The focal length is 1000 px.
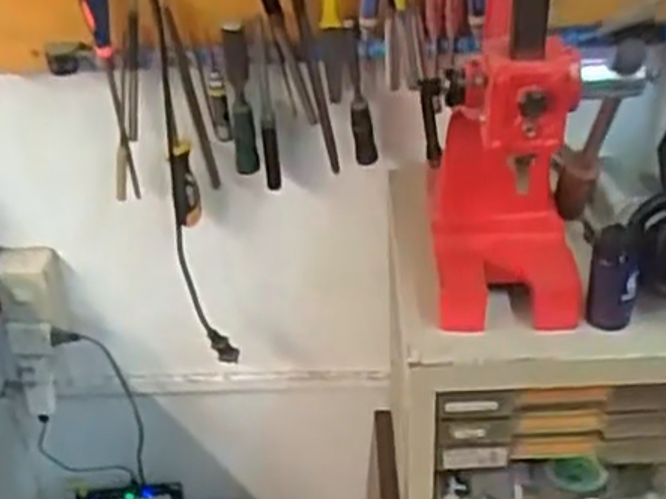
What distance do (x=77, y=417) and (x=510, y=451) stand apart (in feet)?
2.30

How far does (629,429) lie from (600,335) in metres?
0.11

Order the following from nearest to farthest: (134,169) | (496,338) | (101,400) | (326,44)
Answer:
(496,338) < (326,44) < (134,169) < (101,400)

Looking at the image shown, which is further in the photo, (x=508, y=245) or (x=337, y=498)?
(x=337, y=498)

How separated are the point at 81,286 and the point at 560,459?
0.66 m

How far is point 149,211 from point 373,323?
0.40 m

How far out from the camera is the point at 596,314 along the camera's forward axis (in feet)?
3.09

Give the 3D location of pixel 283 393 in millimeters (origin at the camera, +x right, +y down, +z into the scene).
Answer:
(-72, 207, 1443)

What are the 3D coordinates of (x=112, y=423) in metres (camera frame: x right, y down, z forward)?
(-0.327, 0.257, 1.463)

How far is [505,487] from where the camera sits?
3.382ft

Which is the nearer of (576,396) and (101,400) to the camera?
(576,396)

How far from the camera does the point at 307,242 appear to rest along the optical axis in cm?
129.8

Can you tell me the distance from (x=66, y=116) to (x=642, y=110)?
63.8 centimetres

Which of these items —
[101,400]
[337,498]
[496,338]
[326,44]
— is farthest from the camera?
[337,498]

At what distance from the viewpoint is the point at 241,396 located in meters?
1.45

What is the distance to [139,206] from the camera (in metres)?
1.20

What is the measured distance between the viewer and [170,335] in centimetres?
138.1

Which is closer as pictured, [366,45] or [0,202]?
[366,45]

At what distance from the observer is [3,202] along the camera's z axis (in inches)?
48.18

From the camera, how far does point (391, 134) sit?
1.19 m

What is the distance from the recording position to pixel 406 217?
1203 millimetres

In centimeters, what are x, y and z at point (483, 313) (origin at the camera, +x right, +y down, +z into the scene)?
(14.9, 6.4, 100.5)

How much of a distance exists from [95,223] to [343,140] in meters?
0.33
